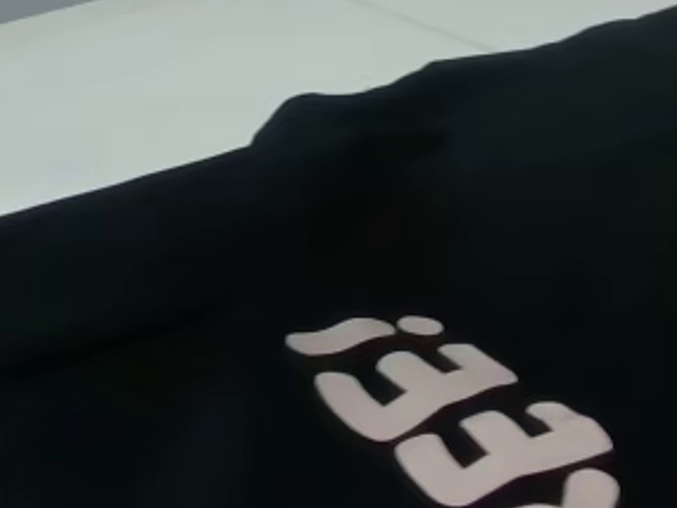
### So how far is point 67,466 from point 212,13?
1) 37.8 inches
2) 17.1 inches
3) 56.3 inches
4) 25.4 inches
2

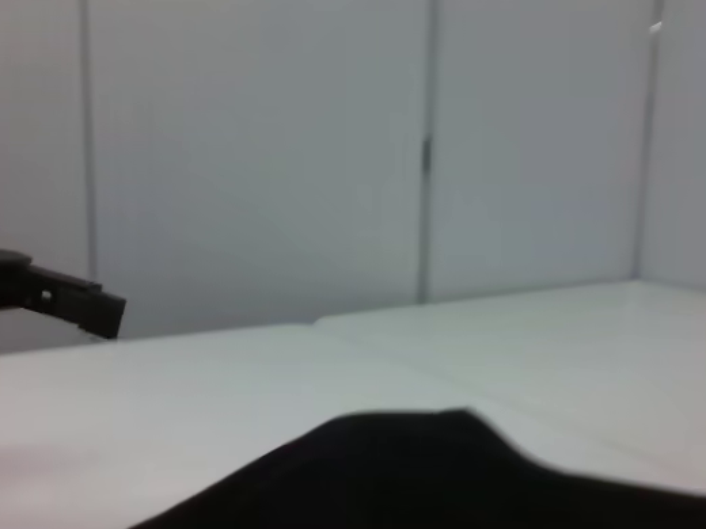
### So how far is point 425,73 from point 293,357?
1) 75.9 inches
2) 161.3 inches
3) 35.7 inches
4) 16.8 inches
4

